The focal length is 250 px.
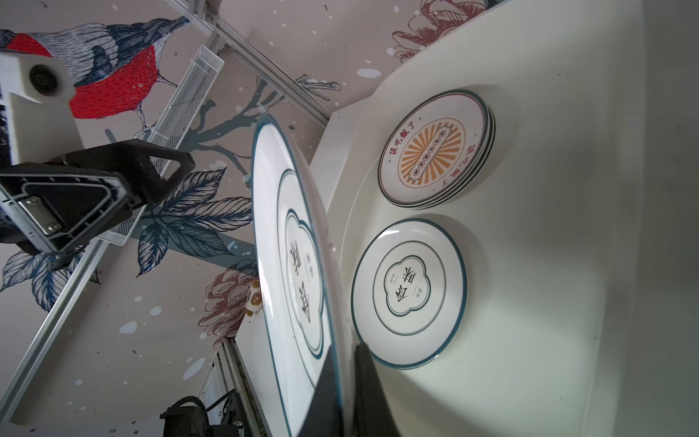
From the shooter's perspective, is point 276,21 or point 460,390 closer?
point 460,390

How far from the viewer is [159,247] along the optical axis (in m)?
0.64

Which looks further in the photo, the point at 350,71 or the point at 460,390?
the point at 350,71

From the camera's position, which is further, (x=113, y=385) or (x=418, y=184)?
(x=113, y=385)

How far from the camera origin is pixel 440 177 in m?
0.34

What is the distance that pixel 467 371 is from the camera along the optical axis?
24.5 cm

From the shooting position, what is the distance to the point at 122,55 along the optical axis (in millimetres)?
562

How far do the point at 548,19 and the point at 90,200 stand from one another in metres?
0.46

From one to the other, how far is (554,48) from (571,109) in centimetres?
7.2

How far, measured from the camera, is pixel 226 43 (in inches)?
25.84

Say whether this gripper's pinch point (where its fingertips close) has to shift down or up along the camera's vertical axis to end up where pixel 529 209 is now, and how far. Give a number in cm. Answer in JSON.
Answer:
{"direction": "up", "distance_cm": 5.6}

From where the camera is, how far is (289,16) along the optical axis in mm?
549

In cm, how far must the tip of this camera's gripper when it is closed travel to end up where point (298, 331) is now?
7.6

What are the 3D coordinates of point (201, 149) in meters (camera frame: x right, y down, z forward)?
(-0.399, -0.166, 0.671)

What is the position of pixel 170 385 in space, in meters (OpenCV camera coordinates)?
(-0.491, 0.444, 0.679)

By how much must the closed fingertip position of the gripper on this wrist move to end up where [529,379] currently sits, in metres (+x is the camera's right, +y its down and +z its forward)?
(0.156, 0.081, 0.115)

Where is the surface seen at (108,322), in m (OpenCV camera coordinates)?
(-0.581, 0.246, 0.594)

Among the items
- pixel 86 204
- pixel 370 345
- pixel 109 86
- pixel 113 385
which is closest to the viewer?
pixel 86 204

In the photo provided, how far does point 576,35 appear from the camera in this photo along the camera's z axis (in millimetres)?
255

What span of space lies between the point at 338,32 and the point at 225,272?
663 millimetres

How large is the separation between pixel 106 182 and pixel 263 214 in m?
0.12

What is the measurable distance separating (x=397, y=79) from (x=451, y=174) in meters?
0.20

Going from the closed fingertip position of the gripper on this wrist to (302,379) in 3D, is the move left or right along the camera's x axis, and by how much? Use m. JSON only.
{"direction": "left", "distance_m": 0.028}

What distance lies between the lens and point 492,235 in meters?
0.28

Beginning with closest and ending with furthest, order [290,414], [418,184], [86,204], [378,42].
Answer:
[290,414]
[86,204]
[418,184]
[378,42]

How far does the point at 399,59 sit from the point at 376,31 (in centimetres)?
7.0

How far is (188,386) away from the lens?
0.70 meters
